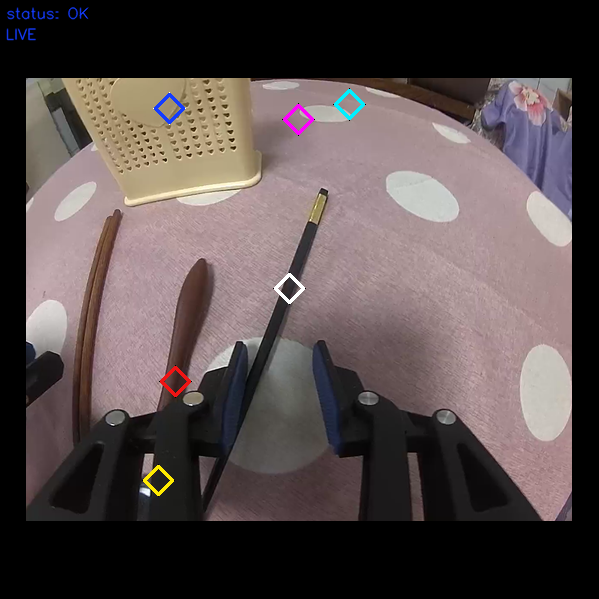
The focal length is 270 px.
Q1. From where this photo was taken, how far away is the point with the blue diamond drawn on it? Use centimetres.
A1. Roughly 13.0 centimeters from the viewpoint.

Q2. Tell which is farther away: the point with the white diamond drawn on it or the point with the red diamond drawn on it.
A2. The point with the white diamond drawn on it lies farther out.

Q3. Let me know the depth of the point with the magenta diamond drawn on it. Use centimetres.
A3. Looks like 27.9 centimeters.

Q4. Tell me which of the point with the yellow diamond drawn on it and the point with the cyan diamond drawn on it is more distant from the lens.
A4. That's the point with the cyan diamond drawn on it.

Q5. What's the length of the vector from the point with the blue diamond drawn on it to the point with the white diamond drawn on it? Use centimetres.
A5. roughly 15.0 centimeters

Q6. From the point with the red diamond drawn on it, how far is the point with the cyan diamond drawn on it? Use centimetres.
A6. They're about 41.7 centimeters apart.

